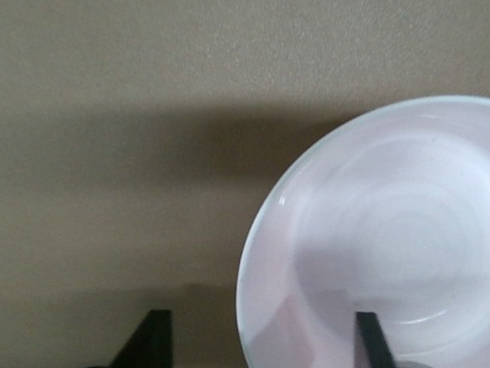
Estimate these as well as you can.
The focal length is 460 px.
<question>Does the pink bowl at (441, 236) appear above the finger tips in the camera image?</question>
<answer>yes</answer>
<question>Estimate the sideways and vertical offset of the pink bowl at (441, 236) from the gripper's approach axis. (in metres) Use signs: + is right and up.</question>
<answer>(+0.068, +0.031)</answer>
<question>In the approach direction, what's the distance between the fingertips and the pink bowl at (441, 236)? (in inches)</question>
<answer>0.6</answer>
